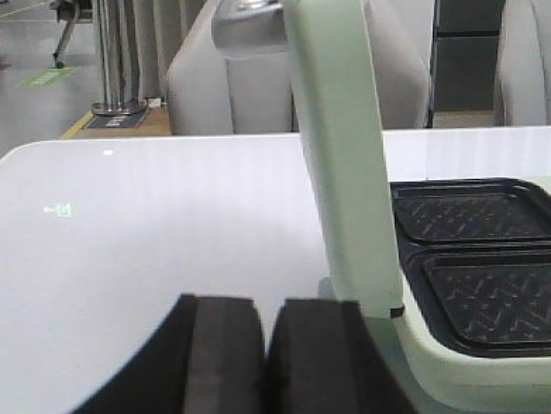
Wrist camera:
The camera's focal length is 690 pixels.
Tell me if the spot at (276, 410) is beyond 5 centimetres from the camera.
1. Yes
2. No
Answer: 1
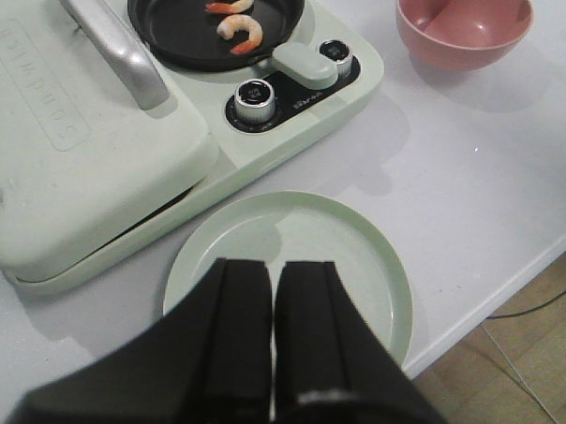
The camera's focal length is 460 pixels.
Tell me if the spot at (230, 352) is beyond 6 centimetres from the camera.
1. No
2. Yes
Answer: 2
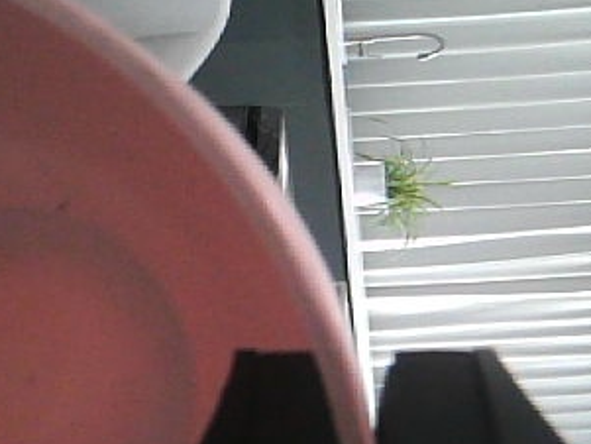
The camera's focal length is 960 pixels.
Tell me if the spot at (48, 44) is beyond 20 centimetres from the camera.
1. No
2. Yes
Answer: 1
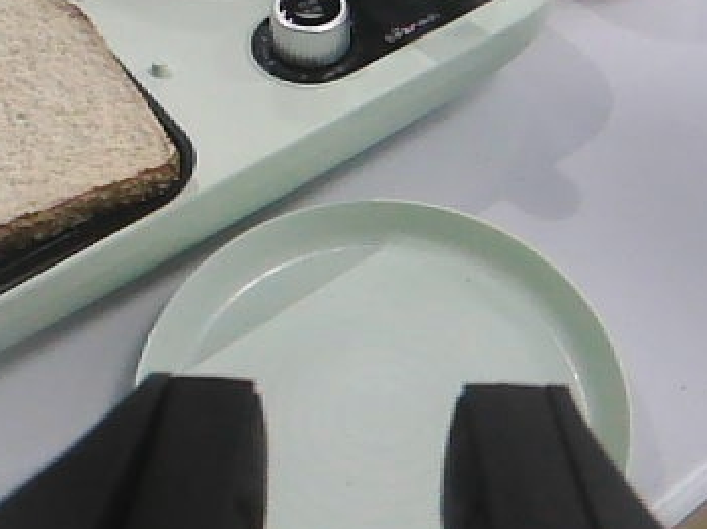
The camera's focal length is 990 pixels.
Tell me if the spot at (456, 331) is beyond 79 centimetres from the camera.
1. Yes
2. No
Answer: 2
